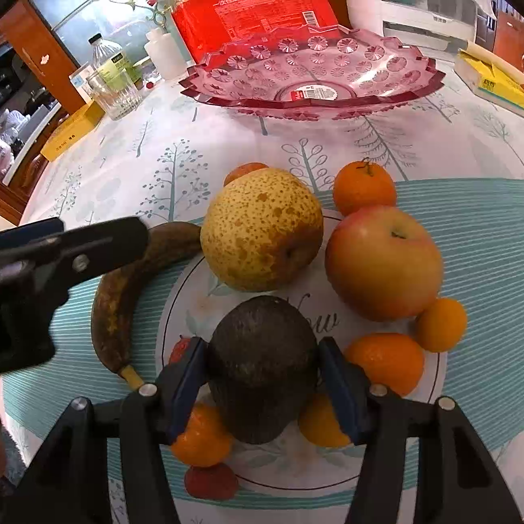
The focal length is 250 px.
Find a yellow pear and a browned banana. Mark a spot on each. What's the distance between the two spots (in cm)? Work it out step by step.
Yellow pear: at (262, 231), depth ≈ 11.2 cm
Browned banana: at (172, 241), depth ≈ 17.1 cm
Offset in the image plane ≈ 6.6 cm
Depth offset = 17.1 − 11.2 = 5.9 cm
Distance = √(offset in the image plane² + depth offset²) = √(6.6² + 5.9²) = 8.9 cm
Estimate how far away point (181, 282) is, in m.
0.183
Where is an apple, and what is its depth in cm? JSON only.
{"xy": [383, 260], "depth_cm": 10.0}
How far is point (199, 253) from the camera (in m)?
0.188
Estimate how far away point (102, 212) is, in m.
0.242
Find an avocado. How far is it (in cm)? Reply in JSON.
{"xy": [262, 350], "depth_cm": 10.3}
